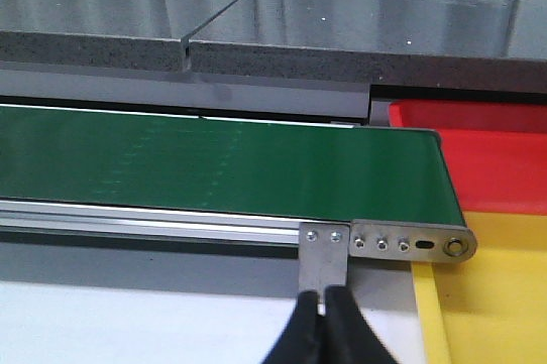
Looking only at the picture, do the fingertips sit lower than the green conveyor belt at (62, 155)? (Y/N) Y.
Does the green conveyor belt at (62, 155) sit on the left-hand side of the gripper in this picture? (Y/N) Y
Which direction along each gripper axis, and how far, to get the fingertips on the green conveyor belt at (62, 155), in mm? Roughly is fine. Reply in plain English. The gripper should go 203 millimeters left, 38 millimeters down and 272 millimeters forward.
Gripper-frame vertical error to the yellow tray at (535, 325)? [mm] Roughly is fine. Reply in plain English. The up/down move of the end effector in its own frame that lines it up with the yellow tray at (535, 325) is 132 millimeters down.
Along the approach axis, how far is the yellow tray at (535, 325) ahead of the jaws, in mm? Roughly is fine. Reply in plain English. That'd be 188 millimeters.
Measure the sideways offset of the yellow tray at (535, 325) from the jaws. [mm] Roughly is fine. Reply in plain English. It comes to 141 millimeters right.
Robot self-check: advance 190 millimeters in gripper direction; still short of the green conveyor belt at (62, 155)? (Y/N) Y
